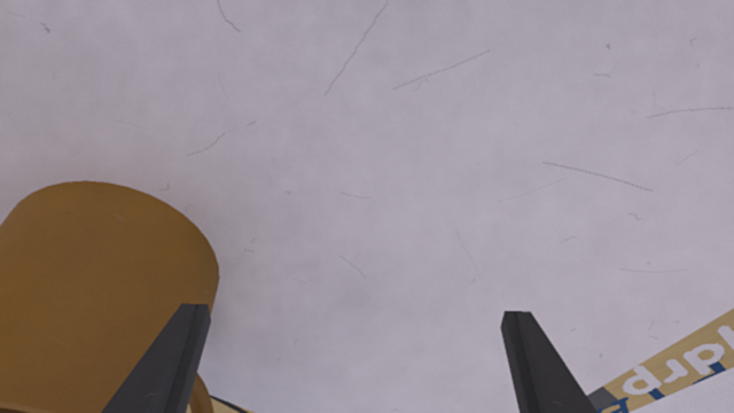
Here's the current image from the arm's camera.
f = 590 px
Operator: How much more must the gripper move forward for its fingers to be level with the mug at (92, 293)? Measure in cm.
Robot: Approximately 3.6 cm.
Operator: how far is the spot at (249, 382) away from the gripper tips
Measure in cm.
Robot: Approximately 19.1 cm.
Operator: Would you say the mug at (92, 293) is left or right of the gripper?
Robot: Left.
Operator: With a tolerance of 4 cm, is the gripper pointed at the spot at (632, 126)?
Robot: No.
